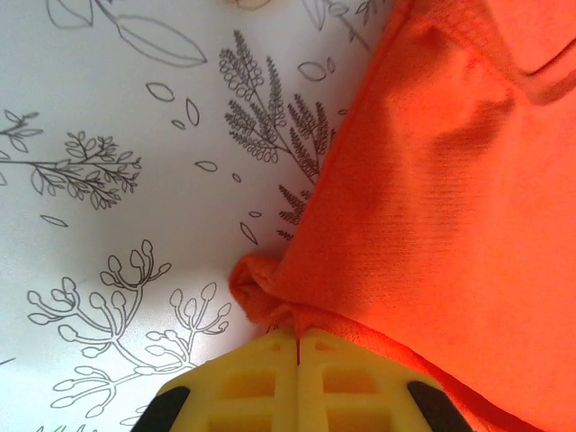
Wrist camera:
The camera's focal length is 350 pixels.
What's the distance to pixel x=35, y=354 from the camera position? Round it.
4 in.
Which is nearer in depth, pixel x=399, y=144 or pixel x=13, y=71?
Pixel x=13, y=71.
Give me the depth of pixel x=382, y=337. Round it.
5 in.
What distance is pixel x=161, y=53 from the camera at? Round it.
3 in.
